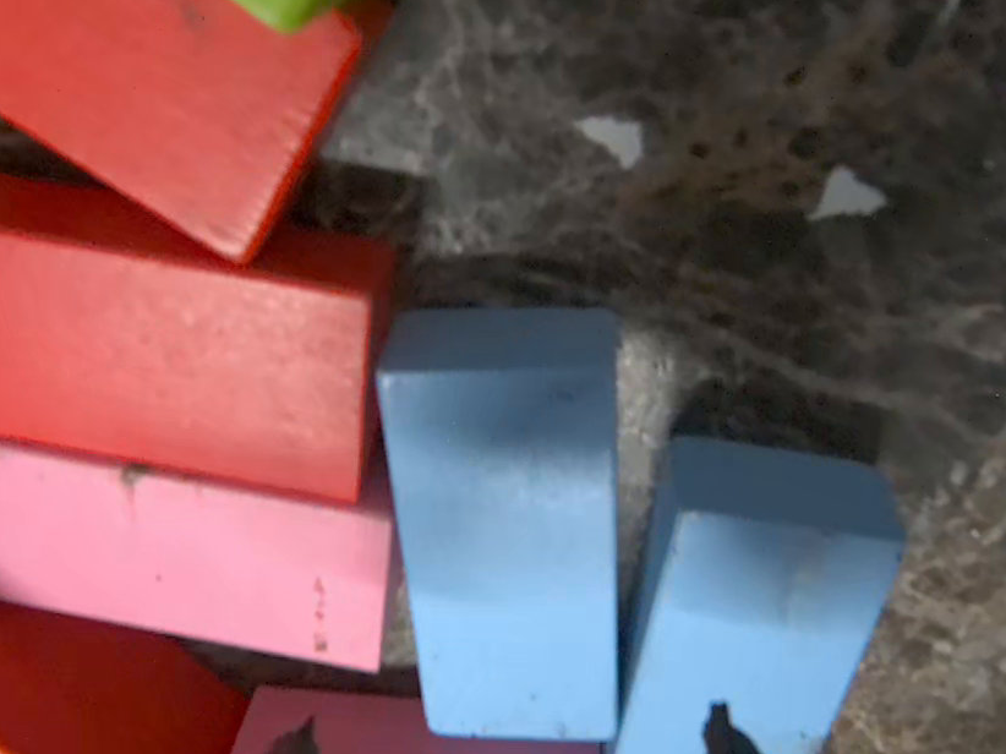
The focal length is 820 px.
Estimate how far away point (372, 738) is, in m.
0.136
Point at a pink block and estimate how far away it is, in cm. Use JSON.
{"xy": [120, 542], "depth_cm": 11.3}
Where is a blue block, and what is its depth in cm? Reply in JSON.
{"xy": [496, 384], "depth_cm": 9.6}
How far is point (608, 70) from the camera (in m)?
0.094
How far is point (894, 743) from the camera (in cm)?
13.7
